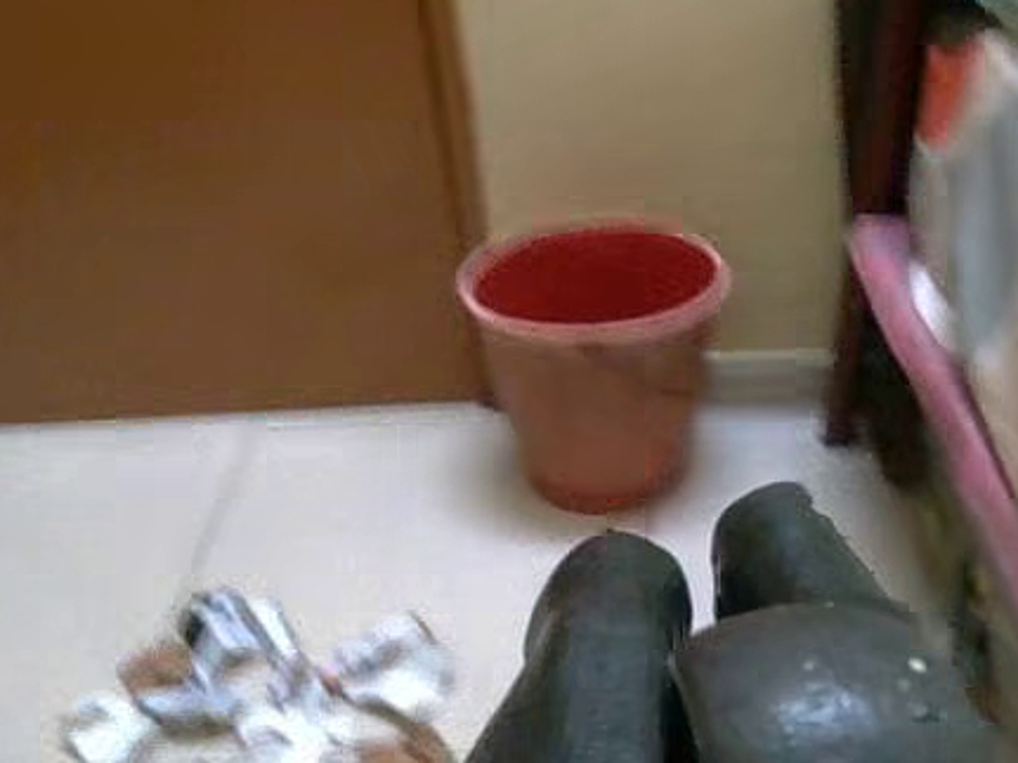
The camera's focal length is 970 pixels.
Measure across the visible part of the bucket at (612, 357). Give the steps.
Actual size ≈ 27.7 cm
Edge pixels: (497, 399), (719, 319)
Size in the image = √((719 - 497)² + (399 - 319)²) = 236 px
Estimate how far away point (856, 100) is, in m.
1.042
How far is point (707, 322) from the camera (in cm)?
108.1
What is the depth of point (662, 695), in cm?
6.9
